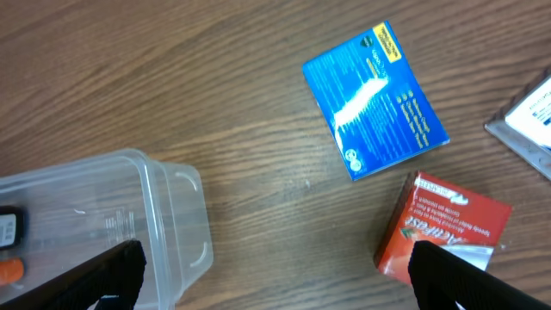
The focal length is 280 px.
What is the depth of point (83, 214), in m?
0.33
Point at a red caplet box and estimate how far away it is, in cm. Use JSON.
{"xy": [446, 215], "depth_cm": 21.3}
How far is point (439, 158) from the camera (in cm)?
24.6
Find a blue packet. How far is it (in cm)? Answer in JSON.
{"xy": [385, 125], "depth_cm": 23.0}
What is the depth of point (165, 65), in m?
0.32
